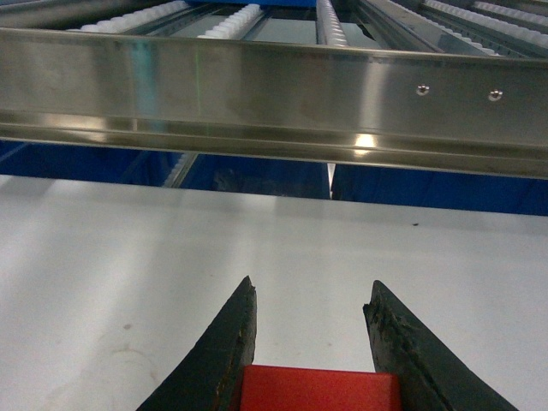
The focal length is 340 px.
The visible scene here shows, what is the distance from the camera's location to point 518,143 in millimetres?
294

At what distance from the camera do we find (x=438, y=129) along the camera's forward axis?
29.1 centimetres

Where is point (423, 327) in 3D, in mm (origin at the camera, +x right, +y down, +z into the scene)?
(32, 25, 77)

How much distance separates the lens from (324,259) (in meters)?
0.35

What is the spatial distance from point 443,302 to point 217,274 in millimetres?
213

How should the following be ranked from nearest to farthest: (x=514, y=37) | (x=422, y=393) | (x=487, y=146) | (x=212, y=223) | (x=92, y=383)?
(x=422, y=393), (x=92, y=383), (x=487, y=146), (x=212, y=223), (x=514, y=37)

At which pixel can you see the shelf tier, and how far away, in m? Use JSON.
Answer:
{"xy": [258, 20], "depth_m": 0.645}

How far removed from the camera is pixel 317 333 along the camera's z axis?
0.29m

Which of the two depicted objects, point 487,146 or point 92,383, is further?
point 487,146

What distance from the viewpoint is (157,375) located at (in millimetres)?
263

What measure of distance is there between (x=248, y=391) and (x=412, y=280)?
0.29 m

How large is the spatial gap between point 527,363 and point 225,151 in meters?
0.31

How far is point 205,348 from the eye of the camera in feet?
0.23

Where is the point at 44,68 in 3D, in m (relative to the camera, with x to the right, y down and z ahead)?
(-0.194, -0.120, 0.280)

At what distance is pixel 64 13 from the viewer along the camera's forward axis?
0.46 metres

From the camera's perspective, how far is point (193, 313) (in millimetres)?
301

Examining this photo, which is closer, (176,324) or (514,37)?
(176,324)

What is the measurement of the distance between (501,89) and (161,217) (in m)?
0.34
